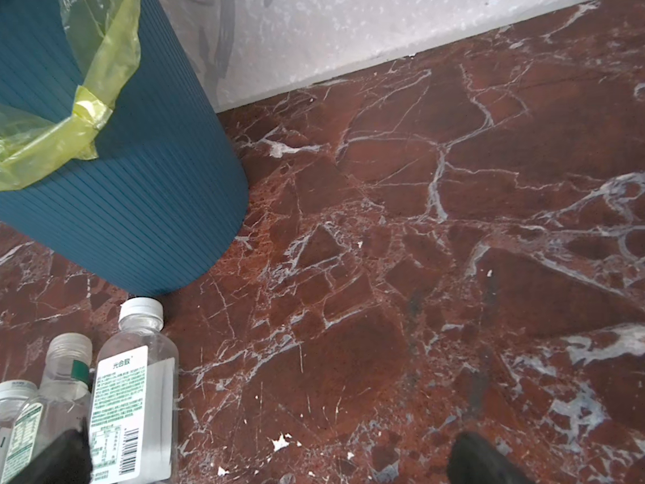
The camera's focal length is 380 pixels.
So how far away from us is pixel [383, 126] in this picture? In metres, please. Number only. 0.419
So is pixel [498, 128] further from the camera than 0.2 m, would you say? Yes
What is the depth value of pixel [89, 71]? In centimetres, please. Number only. 20.5
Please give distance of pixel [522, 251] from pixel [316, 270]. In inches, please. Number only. 6.3
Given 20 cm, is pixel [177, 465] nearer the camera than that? No
